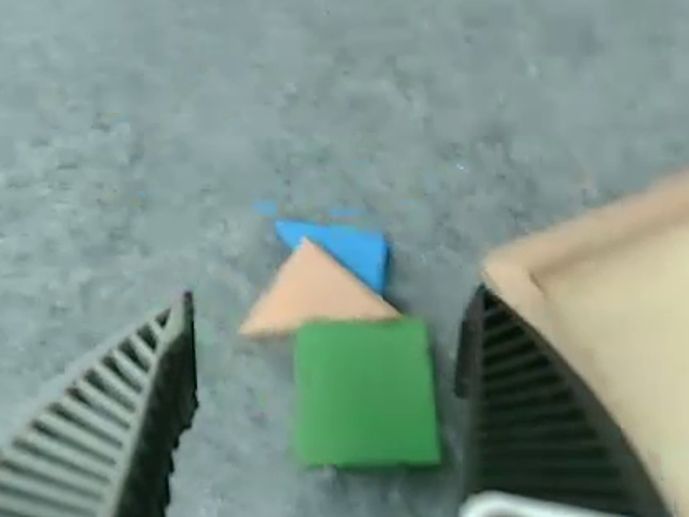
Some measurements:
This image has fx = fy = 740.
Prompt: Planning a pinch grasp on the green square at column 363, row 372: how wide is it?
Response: Approximately 3.2 cm

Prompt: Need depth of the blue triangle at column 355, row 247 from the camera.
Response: Approximately 19.9 cm

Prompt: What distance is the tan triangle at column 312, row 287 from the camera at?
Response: Approximately 18.8 cm

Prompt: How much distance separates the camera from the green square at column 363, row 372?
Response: Approximately 17.6 cm

